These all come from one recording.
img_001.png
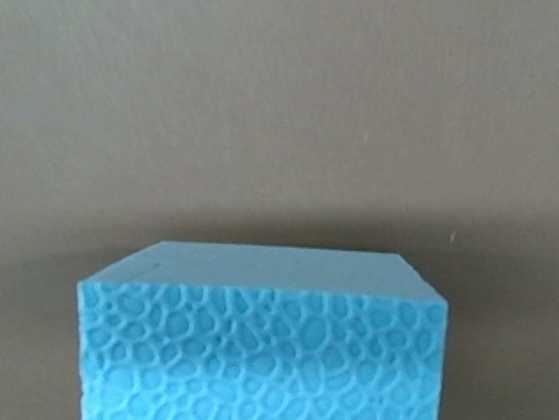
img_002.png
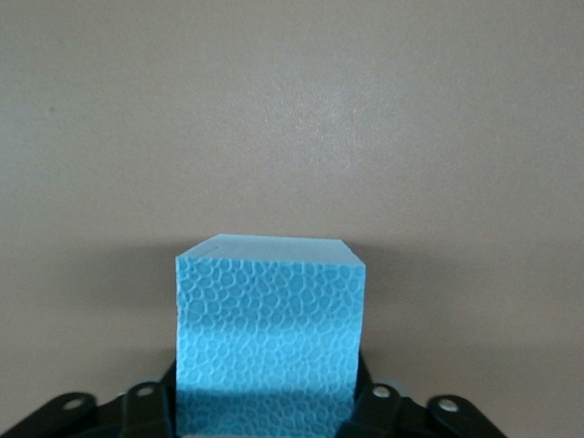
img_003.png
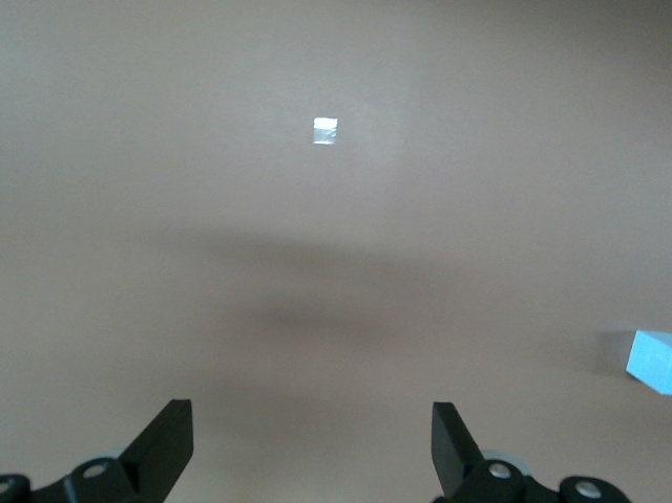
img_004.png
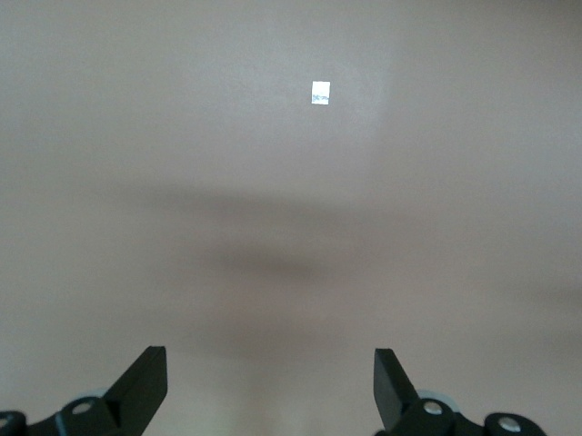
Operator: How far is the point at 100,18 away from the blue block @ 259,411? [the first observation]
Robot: My estimate is 4.5 inches.
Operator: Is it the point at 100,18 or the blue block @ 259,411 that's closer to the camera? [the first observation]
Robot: The blue block @ 259,411 sits closer.
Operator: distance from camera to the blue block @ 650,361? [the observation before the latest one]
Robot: Looks like 20.7 inches.
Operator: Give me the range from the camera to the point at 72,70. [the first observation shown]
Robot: 7.2 inches.
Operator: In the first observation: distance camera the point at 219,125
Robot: Its depth is about 7.2 inches.
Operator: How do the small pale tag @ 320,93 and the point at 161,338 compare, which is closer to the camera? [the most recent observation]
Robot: That would be the small pale tag @ 320,93.
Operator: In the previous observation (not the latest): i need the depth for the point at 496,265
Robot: Roughly 20.6 inches.
